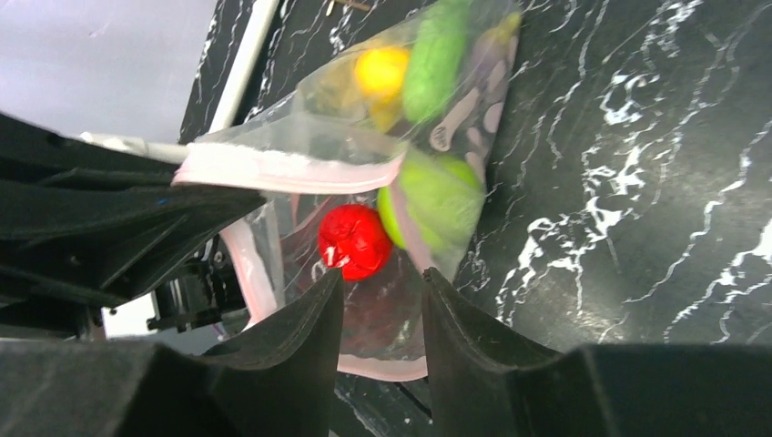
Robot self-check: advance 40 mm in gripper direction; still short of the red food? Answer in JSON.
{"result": true}
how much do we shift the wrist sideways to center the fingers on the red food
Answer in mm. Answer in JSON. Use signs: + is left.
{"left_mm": 20}
